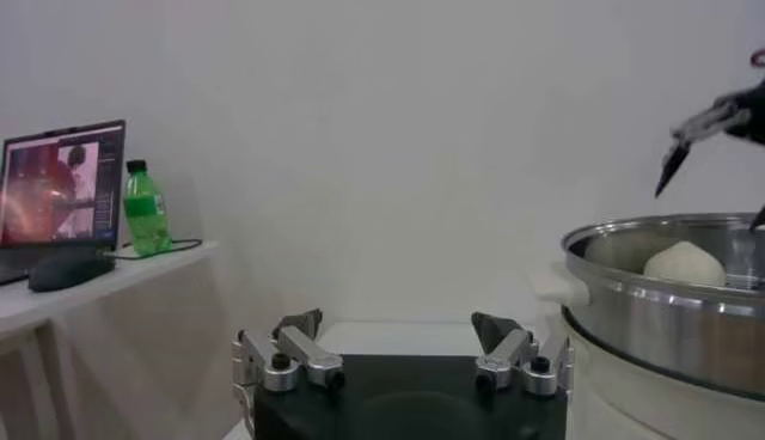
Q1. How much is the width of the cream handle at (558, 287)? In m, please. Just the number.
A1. 0.042

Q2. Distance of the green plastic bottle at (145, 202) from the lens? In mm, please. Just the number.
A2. 684

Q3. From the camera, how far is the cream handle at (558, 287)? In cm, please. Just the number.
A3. 37.1

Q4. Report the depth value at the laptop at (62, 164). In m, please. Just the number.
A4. 0.813

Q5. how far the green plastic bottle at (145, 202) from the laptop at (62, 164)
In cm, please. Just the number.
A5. 29.7

